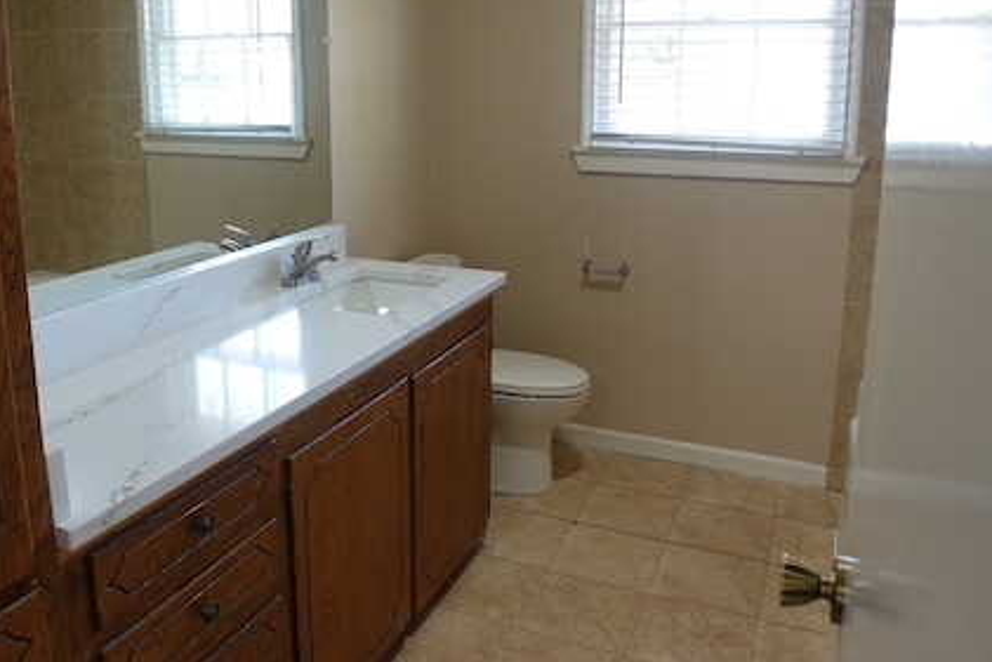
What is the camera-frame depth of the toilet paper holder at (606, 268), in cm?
340.8
